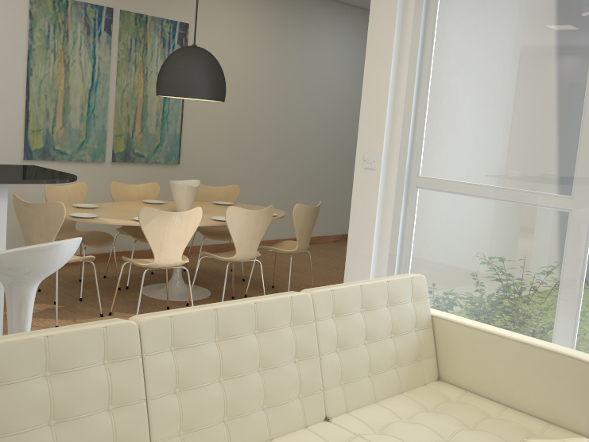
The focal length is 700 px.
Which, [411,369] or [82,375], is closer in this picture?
[82,375]

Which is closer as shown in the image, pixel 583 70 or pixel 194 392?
pixel 194 392

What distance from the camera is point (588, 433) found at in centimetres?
280

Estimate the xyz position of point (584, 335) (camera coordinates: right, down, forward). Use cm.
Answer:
(180, 71, 433)

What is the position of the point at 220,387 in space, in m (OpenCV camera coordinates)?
(-0.25, 0.57, 2.40)

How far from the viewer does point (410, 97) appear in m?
5.10

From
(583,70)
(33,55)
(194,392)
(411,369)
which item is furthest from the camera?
(33,55)

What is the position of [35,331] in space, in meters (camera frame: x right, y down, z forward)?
(-0.74, 0.32, 2.03)

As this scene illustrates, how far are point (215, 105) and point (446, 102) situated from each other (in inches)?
142

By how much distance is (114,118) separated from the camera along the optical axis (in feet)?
23.2

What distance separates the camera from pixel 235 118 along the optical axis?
818cm

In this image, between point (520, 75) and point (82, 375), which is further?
point (520, 75)

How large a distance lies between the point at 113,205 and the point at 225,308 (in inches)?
158

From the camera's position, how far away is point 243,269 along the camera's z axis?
7.51m

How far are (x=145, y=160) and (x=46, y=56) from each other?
146cm

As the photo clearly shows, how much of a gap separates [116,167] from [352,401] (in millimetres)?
4966

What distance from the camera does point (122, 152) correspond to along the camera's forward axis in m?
7.19

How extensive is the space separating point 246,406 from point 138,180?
5.25 meters

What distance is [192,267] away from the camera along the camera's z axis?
738 centimetres

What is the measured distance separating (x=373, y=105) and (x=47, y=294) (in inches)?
122

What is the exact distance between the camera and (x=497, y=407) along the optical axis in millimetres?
3027

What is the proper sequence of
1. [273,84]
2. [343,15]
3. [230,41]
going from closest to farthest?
1. [230,41]
2. [273,84]
3. [343,15]

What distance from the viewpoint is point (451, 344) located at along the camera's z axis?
323 centimetres
